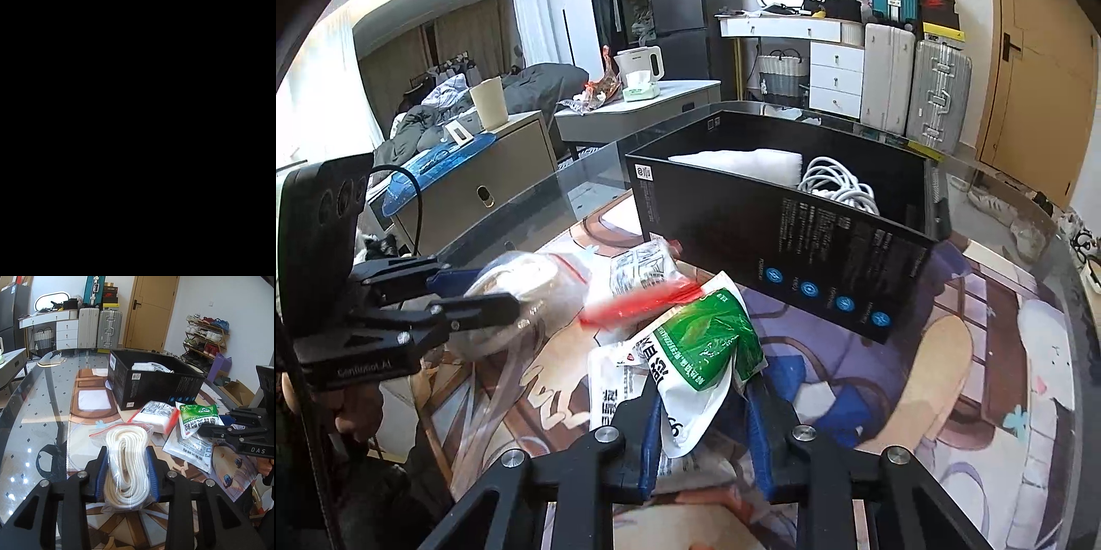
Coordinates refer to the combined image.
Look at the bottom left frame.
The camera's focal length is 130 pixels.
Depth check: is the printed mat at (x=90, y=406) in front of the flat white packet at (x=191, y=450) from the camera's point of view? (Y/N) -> N
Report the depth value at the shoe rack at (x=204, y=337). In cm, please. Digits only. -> 132.9
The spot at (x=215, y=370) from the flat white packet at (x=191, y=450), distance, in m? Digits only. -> 1.557
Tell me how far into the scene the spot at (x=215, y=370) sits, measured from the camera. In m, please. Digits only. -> 1.310
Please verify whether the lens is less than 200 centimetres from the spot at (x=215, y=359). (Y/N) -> Y
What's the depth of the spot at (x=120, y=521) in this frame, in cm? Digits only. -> 9.2
